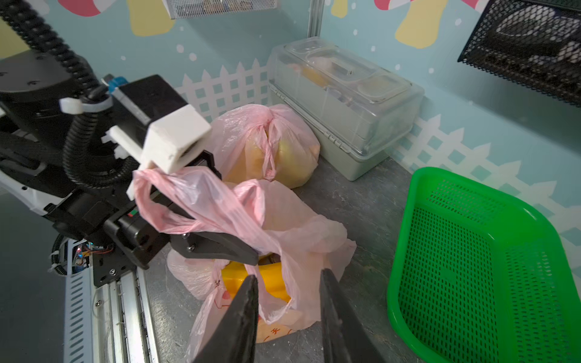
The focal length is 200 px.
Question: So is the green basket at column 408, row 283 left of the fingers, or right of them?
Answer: right

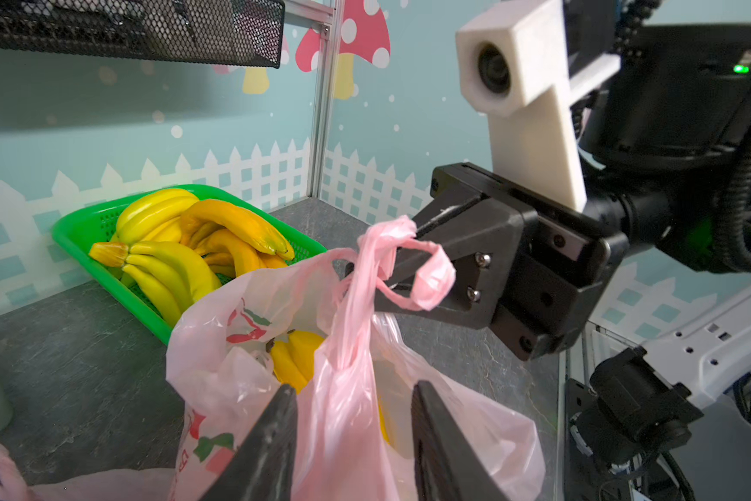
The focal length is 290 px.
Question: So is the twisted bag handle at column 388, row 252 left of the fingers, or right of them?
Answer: right

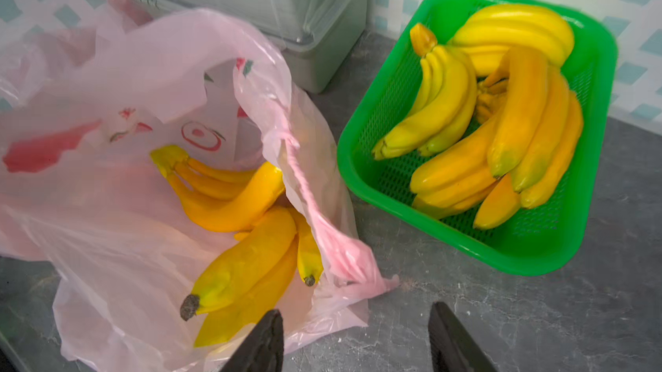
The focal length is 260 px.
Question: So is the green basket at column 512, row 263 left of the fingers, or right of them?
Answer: right

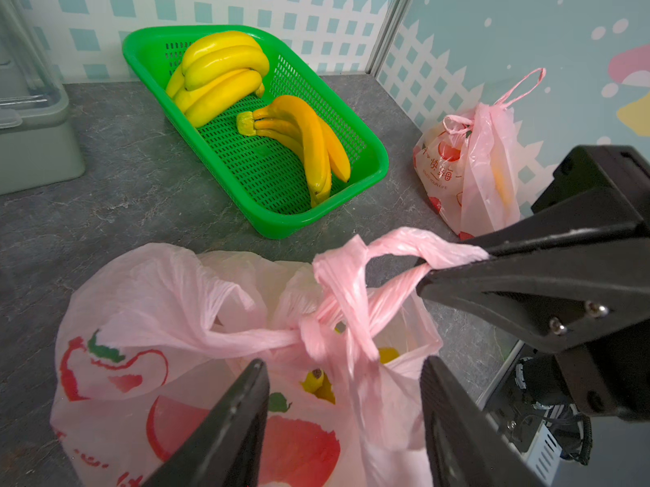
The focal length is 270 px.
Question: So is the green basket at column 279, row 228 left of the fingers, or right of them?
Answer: left

